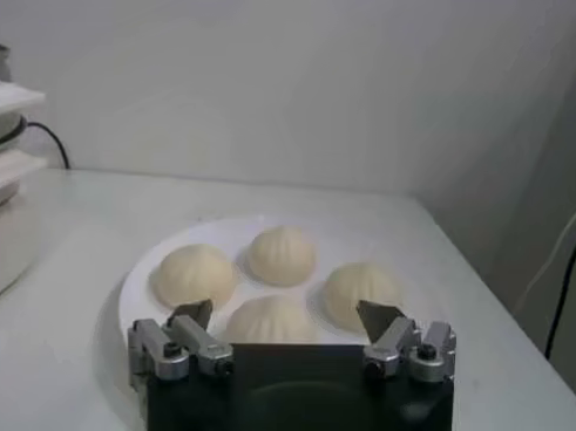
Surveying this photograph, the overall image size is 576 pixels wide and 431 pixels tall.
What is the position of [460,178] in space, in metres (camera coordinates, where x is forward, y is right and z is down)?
(0.676, 0.296, -0.064)

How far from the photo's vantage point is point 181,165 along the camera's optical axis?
65.1cm

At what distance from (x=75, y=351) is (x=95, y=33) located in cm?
46.7

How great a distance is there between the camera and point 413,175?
0.672 meters

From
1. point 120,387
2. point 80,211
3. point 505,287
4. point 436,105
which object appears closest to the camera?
point 120,387

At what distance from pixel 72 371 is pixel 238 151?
0.419m

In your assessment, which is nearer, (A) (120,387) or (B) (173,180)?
(A) (120,387)

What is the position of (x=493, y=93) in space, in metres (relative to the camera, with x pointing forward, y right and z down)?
(0.614, 0.320, -0.191)

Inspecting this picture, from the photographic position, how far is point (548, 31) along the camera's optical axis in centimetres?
57.8

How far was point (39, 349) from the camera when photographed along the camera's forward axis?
12.94 inches

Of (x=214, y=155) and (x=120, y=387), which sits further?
(x=214, y=155)

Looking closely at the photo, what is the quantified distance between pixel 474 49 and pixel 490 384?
473 millimetres

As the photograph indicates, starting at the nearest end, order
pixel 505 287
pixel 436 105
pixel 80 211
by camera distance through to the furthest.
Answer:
pixel 80 211
pixel 436 105
pixel 505 287

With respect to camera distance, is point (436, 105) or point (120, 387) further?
point (436, 105)

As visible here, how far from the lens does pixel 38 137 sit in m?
0.623

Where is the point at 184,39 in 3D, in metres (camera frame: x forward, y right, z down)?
(0.565, -0.155, -0.263)

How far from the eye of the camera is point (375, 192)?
68.3 cm

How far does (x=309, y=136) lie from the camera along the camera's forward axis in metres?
0.635

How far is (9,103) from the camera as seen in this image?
12.31 inches

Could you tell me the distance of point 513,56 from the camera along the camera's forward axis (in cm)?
59.2

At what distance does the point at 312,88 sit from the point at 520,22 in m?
0.310

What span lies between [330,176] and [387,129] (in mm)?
120

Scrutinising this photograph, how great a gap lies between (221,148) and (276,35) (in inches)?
7.64
